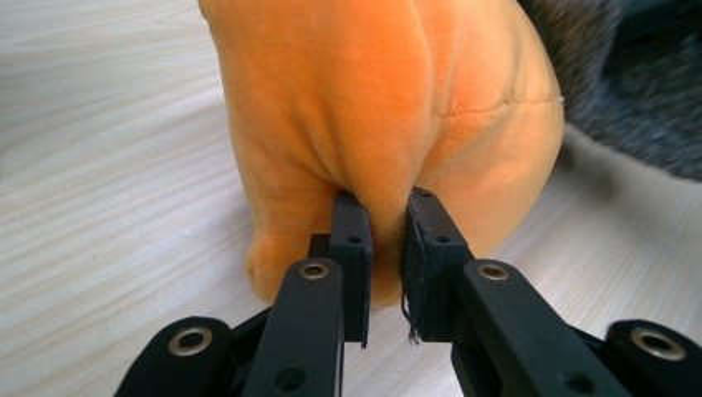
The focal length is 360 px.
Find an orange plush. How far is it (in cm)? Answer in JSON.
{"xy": [389, 124], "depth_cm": 8.4}
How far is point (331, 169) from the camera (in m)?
0.09
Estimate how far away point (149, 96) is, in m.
0.19
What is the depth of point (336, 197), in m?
0.10
